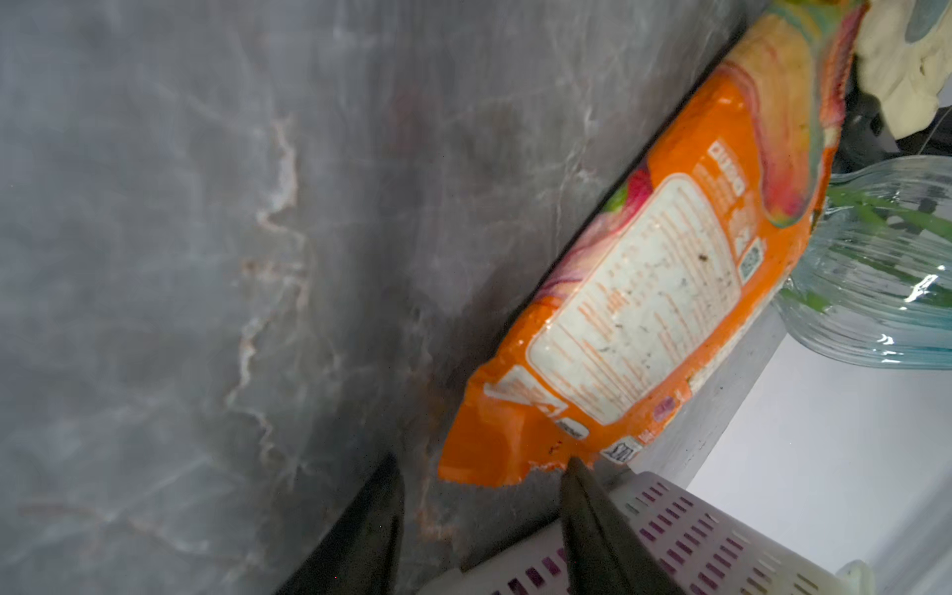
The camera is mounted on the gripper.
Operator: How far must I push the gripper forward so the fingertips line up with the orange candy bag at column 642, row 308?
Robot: 1.7 cm.
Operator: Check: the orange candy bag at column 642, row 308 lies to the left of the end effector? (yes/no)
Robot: No.
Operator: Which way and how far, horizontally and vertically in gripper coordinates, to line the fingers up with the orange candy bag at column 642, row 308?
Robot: Right 4.4 cm, then up 4.3 cm.
